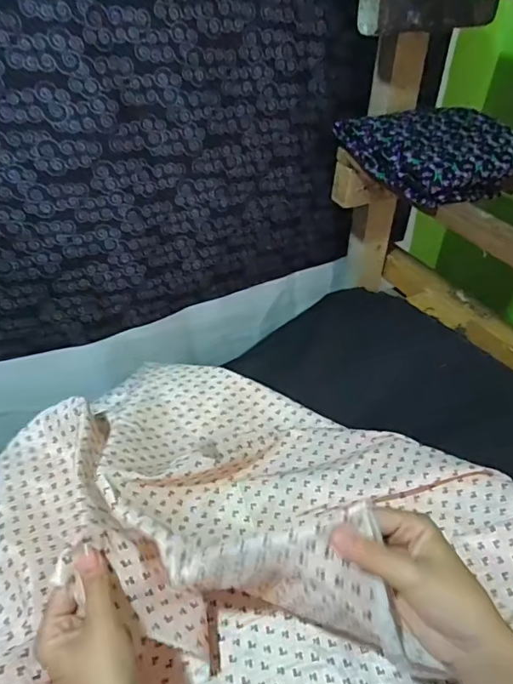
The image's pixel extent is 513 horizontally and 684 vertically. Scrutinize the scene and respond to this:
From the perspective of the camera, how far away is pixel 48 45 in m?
0.519

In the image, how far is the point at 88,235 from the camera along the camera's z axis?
2.164ft

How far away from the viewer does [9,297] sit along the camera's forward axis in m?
0.665

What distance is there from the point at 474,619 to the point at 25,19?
0.637m

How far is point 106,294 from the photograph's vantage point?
71.9cm

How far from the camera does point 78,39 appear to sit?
525 millimetres

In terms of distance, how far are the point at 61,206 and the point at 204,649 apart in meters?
0.514

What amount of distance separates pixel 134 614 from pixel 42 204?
0.472 m

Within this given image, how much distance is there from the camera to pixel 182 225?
723 mm

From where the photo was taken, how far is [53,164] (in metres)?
0.588

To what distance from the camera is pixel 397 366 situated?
0.888 metres

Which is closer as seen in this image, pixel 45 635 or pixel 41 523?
pixel 45 635

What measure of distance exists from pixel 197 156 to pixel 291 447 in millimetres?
403

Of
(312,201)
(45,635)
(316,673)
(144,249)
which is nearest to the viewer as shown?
(45,635)

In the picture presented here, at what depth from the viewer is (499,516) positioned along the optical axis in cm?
47.4

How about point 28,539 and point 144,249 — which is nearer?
point 28,539

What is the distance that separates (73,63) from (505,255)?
50.0 cm

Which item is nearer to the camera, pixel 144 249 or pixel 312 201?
pixel 144 249

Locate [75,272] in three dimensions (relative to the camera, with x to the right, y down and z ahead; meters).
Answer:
(-0.245, -0.094, 0.679)

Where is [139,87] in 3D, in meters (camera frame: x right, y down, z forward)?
(-0.136, -0.297, 0.588)

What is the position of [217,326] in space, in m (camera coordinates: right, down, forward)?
(-0.068, -0.027, 0.872)

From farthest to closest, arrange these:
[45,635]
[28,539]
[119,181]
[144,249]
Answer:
1. [144,249]
2. [119,181]
3. [28,539]
4. [45,635]

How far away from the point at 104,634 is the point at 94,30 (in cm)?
56.3
